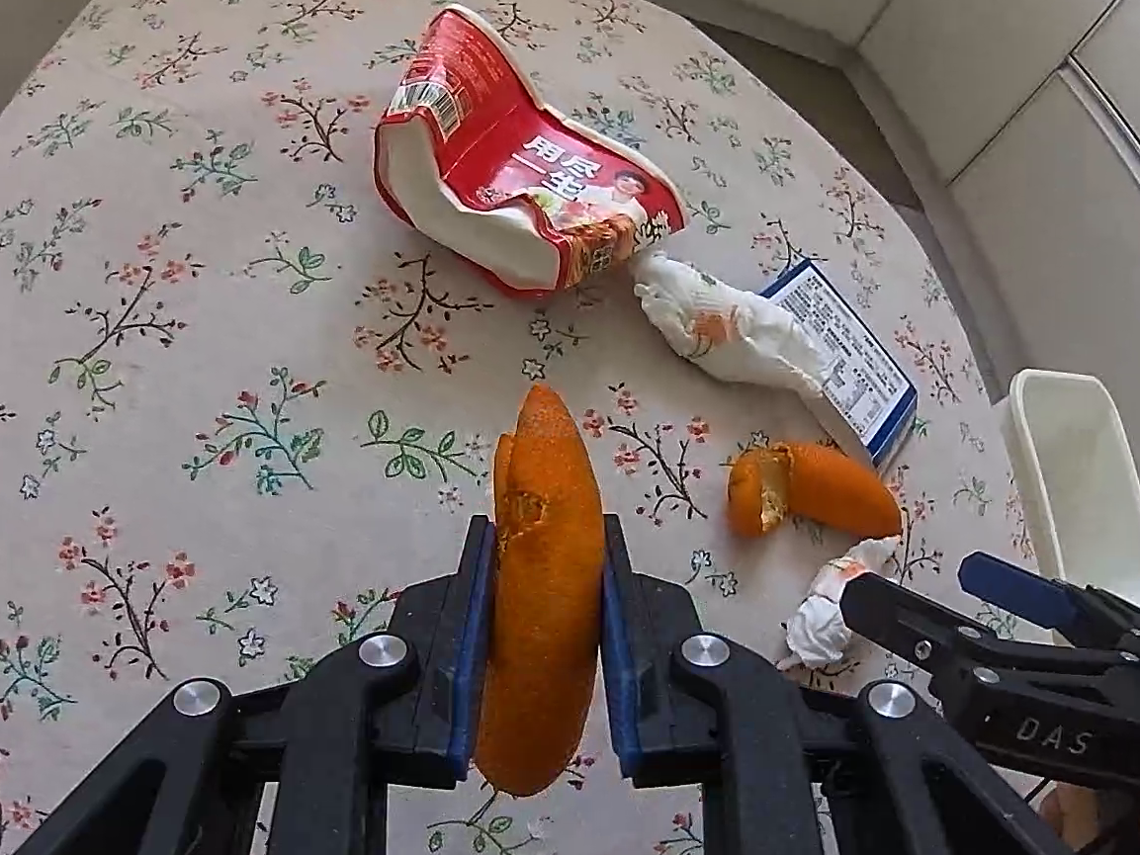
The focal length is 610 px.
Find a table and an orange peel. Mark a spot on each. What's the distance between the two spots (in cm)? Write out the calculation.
Table: pixel (55, 375), depth: about 17.6 cm
Orange peel: pixel (545, 592), depth: about 9.5 cm
Difference across the image: about 19.2 cm
Depth difference = 17.6 - 9.5 = 8.1 cm
Total distance = sqrt(difference across the image^2 + depth difference^2) = sqrt(19.2^2 + 8.1^2) = 20.8 cm
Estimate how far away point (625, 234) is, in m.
0.23
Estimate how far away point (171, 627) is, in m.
0.16
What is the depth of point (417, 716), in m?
0.07
